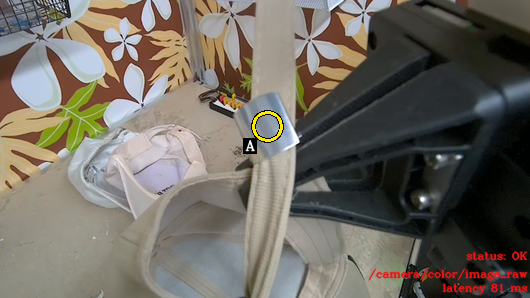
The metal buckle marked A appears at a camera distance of 88 mm.
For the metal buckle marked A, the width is 18 mm.
